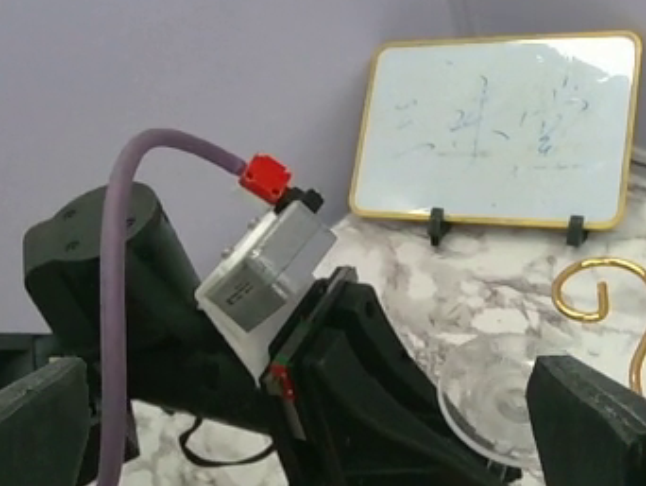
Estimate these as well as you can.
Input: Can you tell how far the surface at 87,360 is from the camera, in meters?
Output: Estimated at 0.341 meters.
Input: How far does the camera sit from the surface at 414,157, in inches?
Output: I'd estimate 32.9 inches.
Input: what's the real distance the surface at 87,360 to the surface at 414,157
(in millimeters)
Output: It comes to 557 millimeters.
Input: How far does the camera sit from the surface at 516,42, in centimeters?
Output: Roughly 81.5 centimeters.
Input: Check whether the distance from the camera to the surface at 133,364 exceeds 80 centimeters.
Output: no
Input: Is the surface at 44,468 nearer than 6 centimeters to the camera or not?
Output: no
